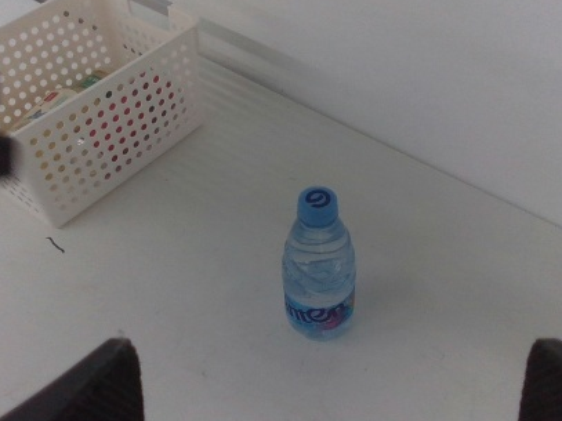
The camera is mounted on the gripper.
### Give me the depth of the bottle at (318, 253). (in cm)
50.3 centimetres

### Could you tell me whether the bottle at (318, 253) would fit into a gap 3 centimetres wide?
no

